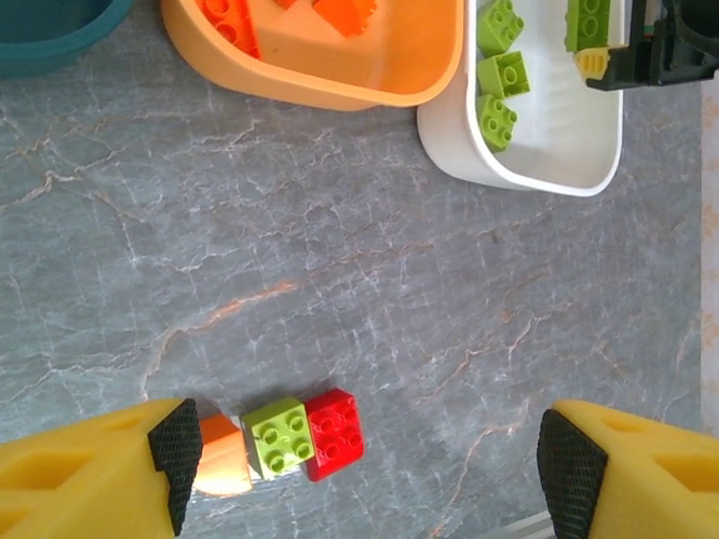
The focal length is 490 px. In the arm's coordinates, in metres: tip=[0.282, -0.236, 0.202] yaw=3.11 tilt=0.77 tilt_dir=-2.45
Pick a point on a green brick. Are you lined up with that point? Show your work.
Green brick: at (276, 429)
Going straight down, the gripper lands at: (155, 320)
Error right in the picture ≈ 0.057 m
Error up in the picture ≈ -0.061 m
Picture right, in the arm's axes = (cos(yaw), sin(yaw)) = (cos(3.11), sin(3.11)) = (-1.000, 0.032)
Picture up, in the arm's axes = (-sin(yaw), cos(yaw)) = (-0.032, -1.000)
Move = error right · picture right + error up · picture up = 0.057 · (-1.000, 0.032) + (-0.061) · (-0.032, -1.000) = (-0.055, 0.063) m
Goal = tip + move = (0.282, -0.236) + (-0.055, 0.063) = (0.227, -0.173) m
Length of the move = √((-0.055)² + 0.063²) = 0.084 m
Lined up (within 0.02 m)? 0.084 ≥ 0.02, so no
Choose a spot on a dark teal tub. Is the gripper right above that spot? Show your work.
Dark teal tub: at (35, 18)
Going straight down, the gripper lands at: (155, 320)
Error right in the picture ≈ -0.052 m
Error up in the picture ≈ 0.142 m
Picture right, in the arm's axes = (cos(yaw), sin(yaw)) = (cos(3.11), sin(3.11)) = (-1.000, 0.032)
Picture up, in the arm's axes = (-sin(yaw), cos(yaw)) = (-0.032, -1.000)
Move = error right · picture right + error up · picture up = -0.052 · (-1.000, 0.032) + 0.142 · (-0.032, -1.000) = (0.047, -0.144) m
Goal = tip + move = (0.282, -0.236) + (0.047, -0.144) = (0.329, -0.380) m
Length of the move = √(0.047² + (-0.144)²) = 0.151 m
Lined up (within 0.02 m)? 0.151 ≥ 0.02, so no
